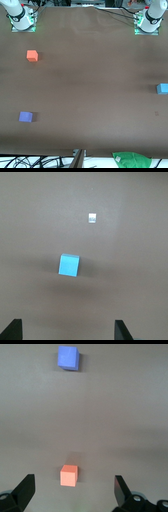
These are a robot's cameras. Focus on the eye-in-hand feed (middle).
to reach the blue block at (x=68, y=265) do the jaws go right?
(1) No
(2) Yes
(1)

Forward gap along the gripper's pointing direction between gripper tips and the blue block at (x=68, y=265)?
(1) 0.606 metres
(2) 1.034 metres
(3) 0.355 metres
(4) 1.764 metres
(3)

